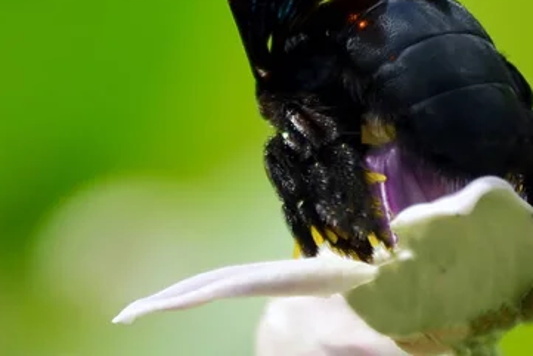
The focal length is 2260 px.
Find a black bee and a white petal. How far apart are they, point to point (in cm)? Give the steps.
Black bee: pixel (378, 34), depth ≈ 15.9 cm
White petal: pixel (254, 284), depth ≈ 15.0 cm
Difference across the image ≈ 1.9 cm
Depth difference = 15.9 − 15.0 = 0.9 cm
Straight-line distance = √(difference across the image² + depth difference²) = √(1.9² + 0.9²) = 2.1 cm
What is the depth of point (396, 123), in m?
0.16
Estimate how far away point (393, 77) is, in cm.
15.7
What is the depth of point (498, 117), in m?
0.15
